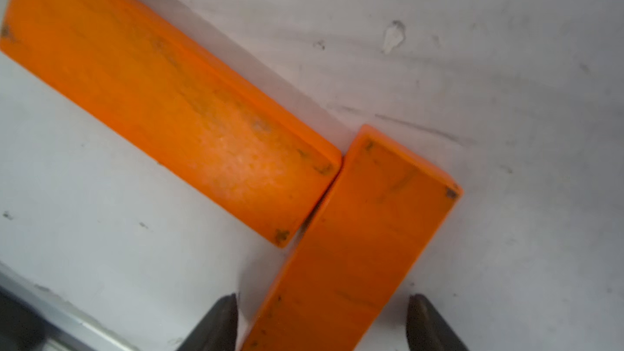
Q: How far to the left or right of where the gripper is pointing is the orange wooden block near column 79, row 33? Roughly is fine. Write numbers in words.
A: Left by six centimetres
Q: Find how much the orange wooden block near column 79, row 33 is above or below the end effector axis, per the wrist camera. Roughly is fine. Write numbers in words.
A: Up by eight centimetres
